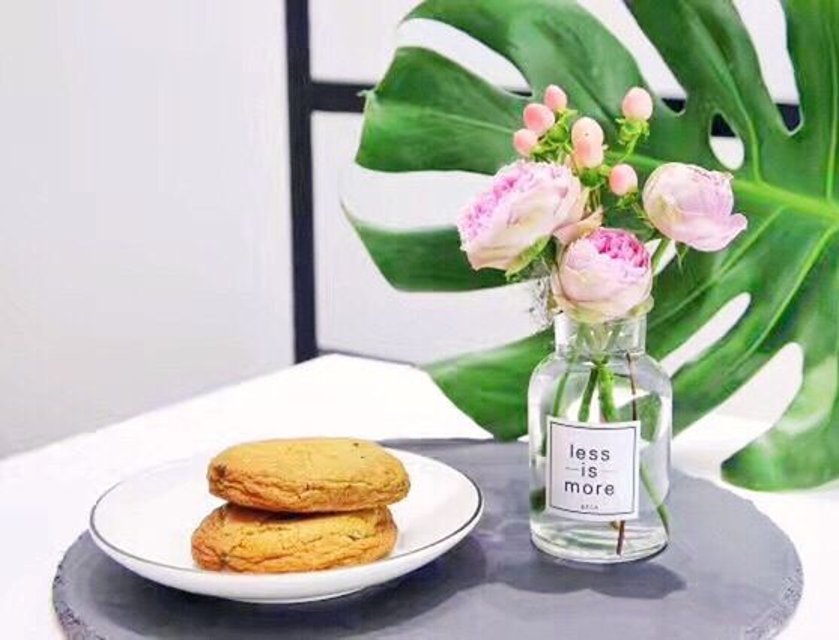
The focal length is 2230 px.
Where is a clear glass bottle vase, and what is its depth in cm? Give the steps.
Location: (600, 443)
Edges: (600, 323), (600, 561)
Size in pixels = 561 − 323 = 238 px
Real size ≈ 12.2 cm
Depth = focal length × real size / size in pixels = 2230 × 12.2 / 238 = 114.3 cm
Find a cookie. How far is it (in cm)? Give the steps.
Location: (290, 540)
Edges: (193, 543), (396, 537)
Size in pixels = √((396 − 193)² + (543 − 537)²) = 203 px
Real size ≈ 9.8 cm
Depth = focal length × real size / size in pixels = 2230 × 9.8 / 203 = 107.7 cm
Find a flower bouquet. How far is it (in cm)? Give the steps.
Location: (597, 316)
Edges: (561, 90), (602, 559)
Size in pixels = √((602 − 561)² + (559 − 90)²) = 471 px
Real size ≈ 23.7 cm
Depth = focal length × real size / size in pixels = 2230 × 23.7 / 471 = 112.2 cm
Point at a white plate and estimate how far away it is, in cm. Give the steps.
Location: (184, 504)
Edges: (90, 534), (472, 528)
Size in pixels = √((472 − 90)² + (534 − 528)²) = 382 px
Real size ≈ 19.7 cm
Depth = focal length × real size / size in pixels = 2230 × 19.7 / 382 = 115.0 cm
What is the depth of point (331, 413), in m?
1.480
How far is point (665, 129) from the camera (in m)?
1.332
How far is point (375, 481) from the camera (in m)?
1.090
